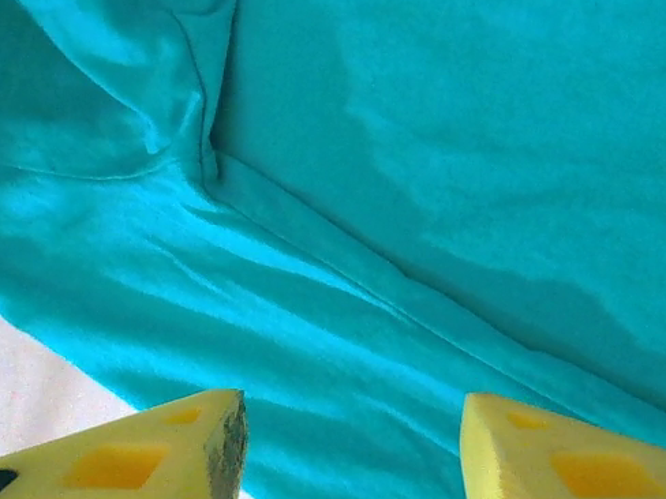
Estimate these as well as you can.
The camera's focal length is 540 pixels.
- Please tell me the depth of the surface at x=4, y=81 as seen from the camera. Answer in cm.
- 21.6 centimeters.
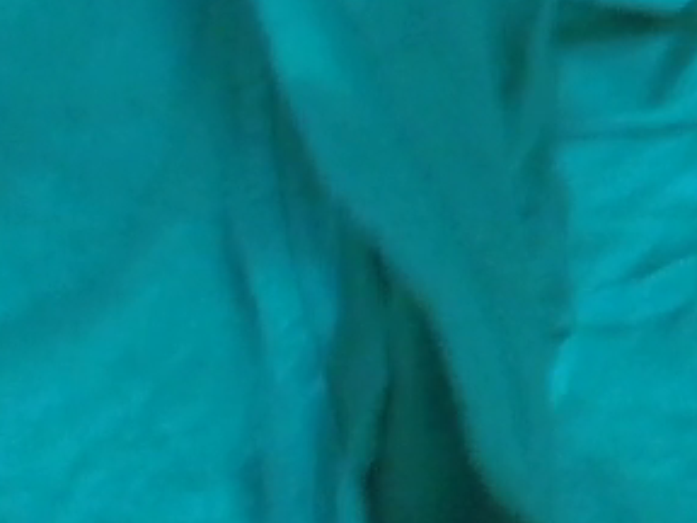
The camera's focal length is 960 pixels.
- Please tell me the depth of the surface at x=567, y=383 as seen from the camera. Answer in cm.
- 19.1 centimeters.
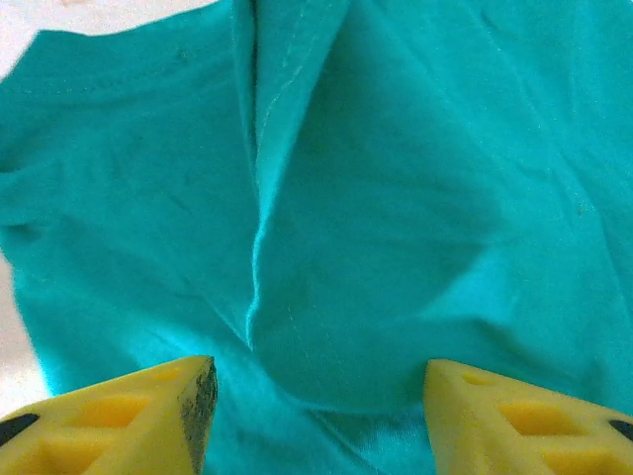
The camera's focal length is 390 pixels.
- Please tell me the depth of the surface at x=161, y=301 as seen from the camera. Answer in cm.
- 12.9 centimeters.
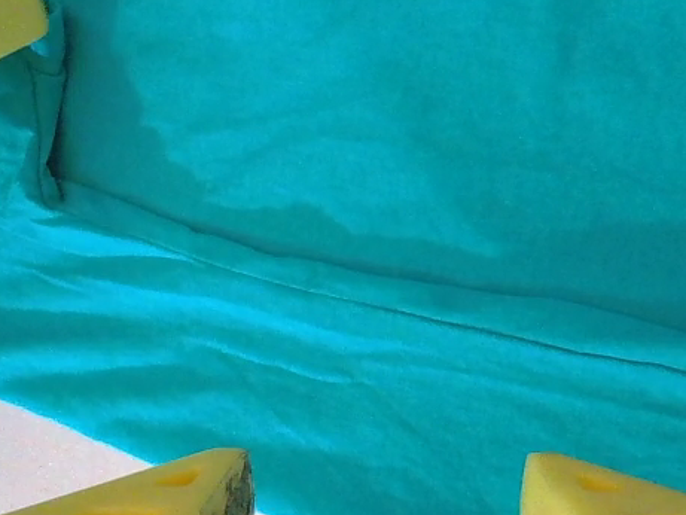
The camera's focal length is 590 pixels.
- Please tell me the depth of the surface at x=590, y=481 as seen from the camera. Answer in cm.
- 7.8 centimeters.
